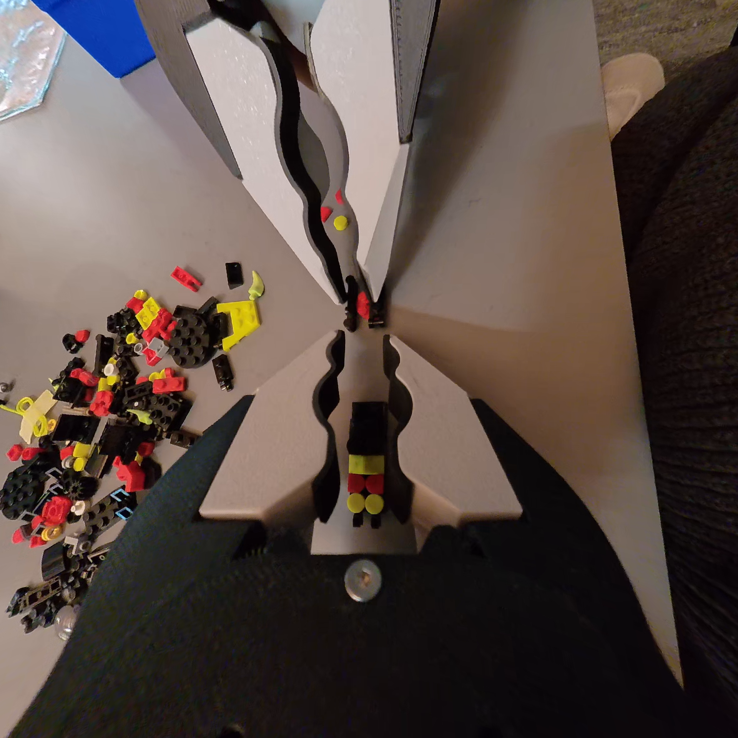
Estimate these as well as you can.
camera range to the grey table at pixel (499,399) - 137 mm
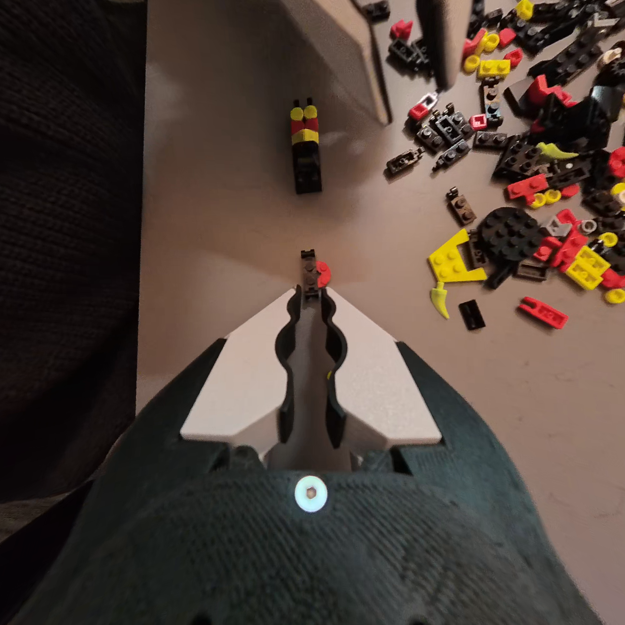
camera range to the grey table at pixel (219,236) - 167 mm
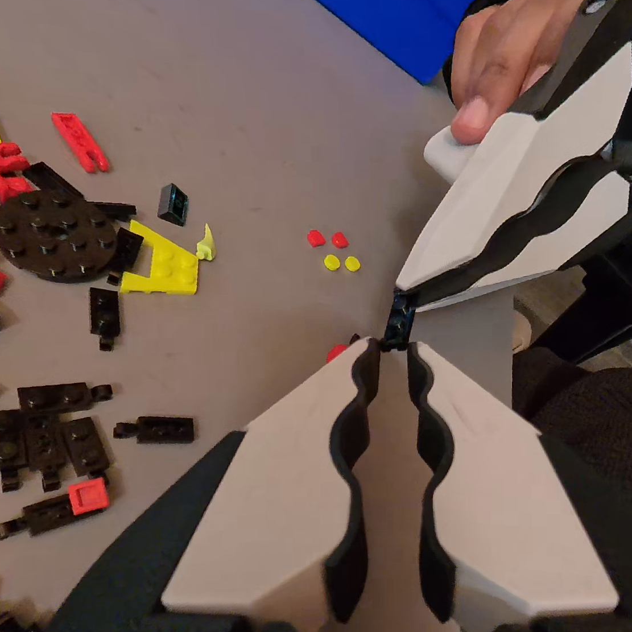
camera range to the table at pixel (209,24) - 293 mm
